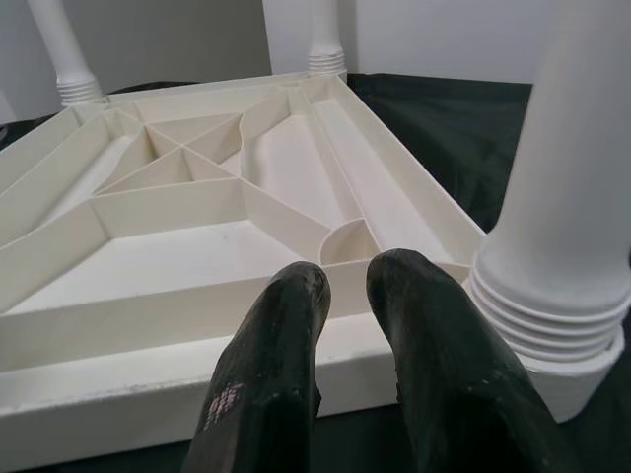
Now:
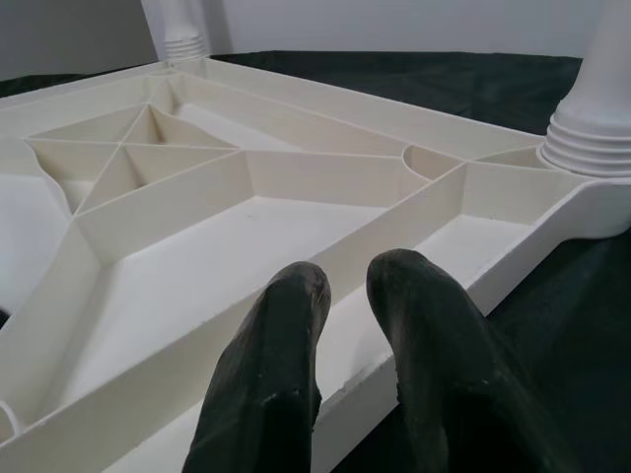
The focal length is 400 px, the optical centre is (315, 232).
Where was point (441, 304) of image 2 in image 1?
on the gripper
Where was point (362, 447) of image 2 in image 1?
out of view
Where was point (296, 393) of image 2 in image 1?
on the gripper
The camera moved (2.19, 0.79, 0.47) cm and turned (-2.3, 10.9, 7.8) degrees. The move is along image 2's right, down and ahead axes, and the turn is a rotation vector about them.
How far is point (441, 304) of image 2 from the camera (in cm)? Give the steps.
Same point in image 1: it moves with the camera, so can't triangulate
Depth by eye ≈ 7.0 cm
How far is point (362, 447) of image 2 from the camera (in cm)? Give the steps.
Same point in image 1: out of view, so can't triangulate
Depth by eye ≈ 11.5 cm
